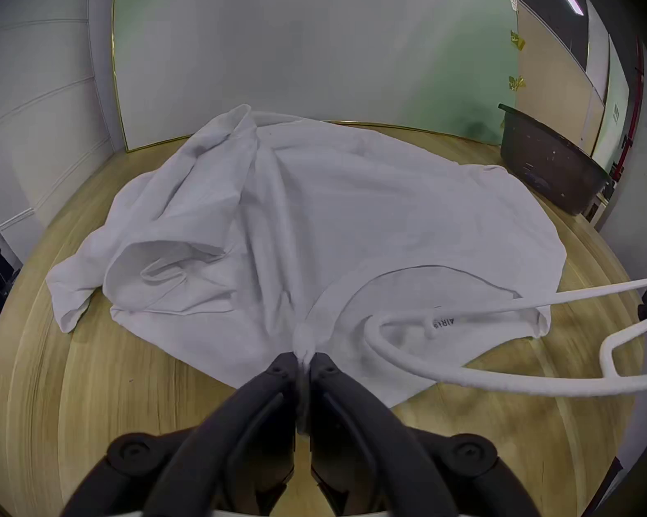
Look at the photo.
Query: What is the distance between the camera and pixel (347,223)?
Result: 22 centimetres
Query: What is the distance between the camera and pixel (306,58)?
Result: 36 centimetres
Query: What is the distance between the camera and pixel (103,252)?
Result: 13 centimetres
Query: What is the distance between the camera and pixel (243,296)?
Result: 16 centimetres
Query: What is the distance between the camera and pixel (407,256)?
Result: 20 centimetres
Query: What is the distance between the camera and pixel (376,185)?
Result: 25 centimetres
